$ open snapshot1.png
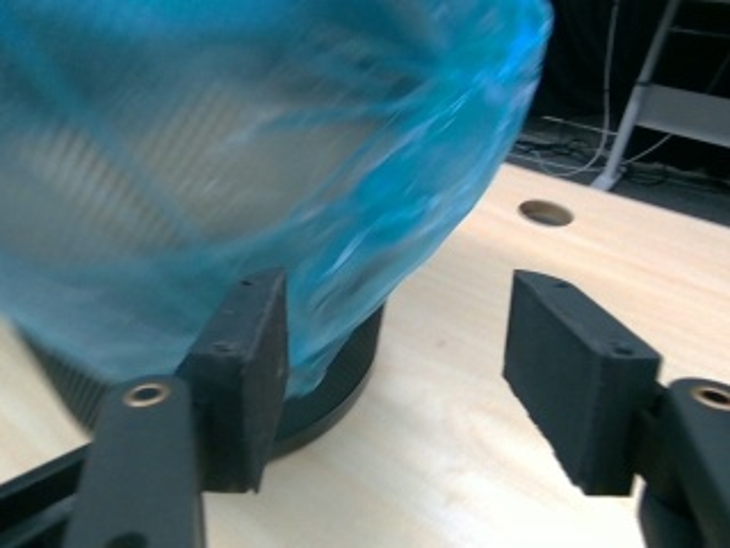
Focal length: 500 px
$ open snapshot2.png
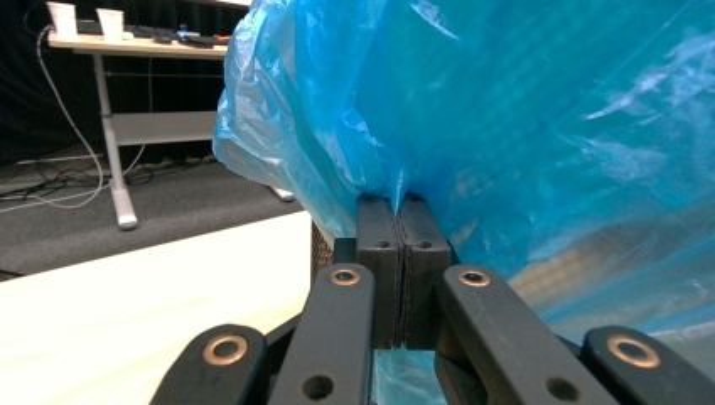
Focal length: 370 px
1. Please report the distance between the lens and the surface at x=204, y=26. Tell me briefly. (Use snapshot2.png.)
Roughly 77.6 inches from the viewpoint.
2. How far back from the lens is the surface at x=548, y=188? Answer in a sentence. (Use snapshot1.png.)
It's 20.4 inches away.
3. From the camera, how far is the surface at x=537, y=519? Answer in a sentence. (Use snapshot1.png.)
I'd say 9.1 inches.
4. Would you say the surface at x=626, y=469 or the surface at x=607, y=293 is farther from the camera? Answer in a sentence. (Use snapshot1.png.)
The surface at x=607, y=293 lies farther out.
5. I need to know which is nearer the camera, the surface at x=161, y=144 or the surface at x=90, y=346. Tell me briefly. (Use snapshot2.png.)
The surface at x=90, y=346, I think.
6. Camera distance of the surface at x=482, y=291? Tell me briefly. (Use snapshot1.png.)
Around 14.5 inches.
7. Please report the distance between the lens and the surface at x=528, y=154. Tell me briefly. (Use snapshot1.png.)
Approximately 85.6 inches.
